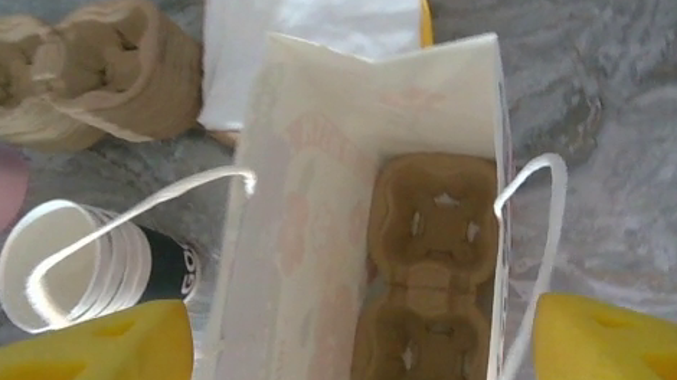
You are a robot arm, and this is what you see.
Prompt: To line up with the paper bag seen at (330,114), should the gripper sidestep left or right?
(A) left
(B) right
Response: A

Prompt: The brown cup carrier seen at (419,363) won't move. To reach it, does the paper bag seen at (330,114) go up or down in the image?
(A) down
(B) up
Response: A

Prompt: From the camera's view, is the brown cup carrier seen at (419,363) to the right of my hand?
(A) No
(B) Yes
Response: B

Prompt: Quick check: if the gripper pushes 61 cm straight ahead, do the fingertips go beyond the brown cup carrier seen at (419,363)?
(A) No
(B) Yes
Response: B

